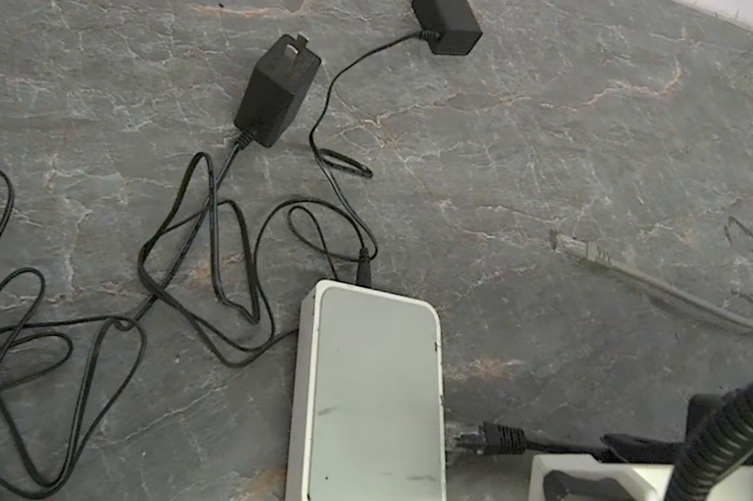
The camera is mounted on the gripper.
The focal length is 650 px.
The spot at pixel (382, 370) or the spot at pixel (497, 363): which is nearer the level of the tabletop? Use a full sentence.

Of the spot at pixel (382, 370) and the spot at pixel (497, 363), the spot at pixel (497, 363) is lower.

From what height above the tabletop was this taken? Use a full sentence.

The lens's height over the tabletop is 30.1 centimeters.

